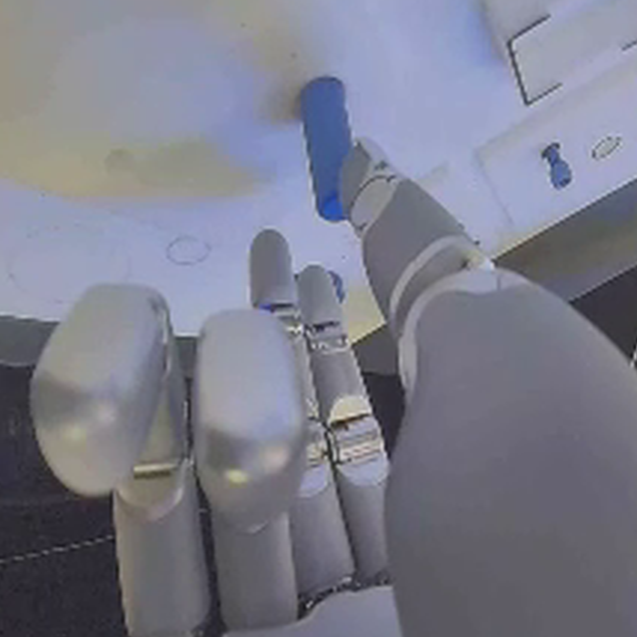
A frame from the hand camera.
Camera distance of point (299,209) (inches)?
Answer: 8.2 in
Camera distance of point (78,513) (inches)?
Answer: 22.7 in
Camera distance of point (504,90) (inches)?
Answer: 6.3 in
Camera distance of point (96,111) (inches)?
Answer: 4.9 in
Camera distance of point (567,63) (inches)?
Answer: 5.0 in
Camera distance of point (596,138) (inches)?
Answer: 7.7 in
